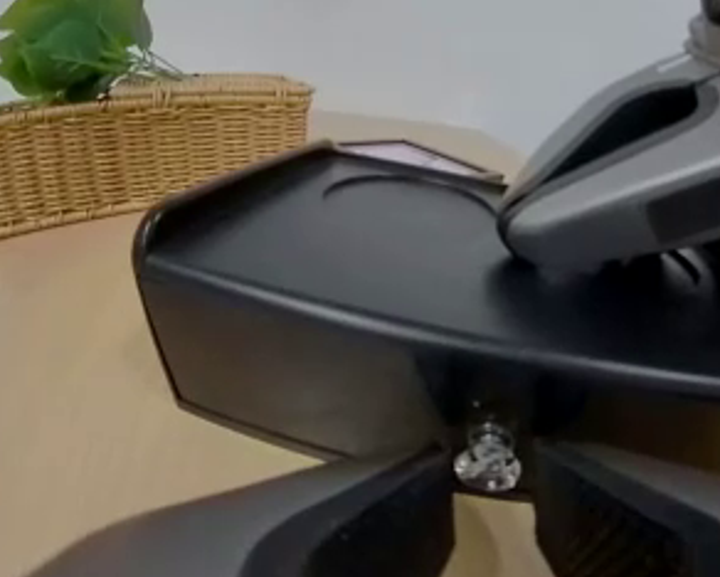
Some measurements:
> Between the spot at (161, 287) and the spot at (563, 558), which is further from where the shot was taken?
the spot at (161, 287)
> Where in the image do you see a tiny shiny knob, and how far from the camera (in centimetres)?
(484, 454), 10 cm
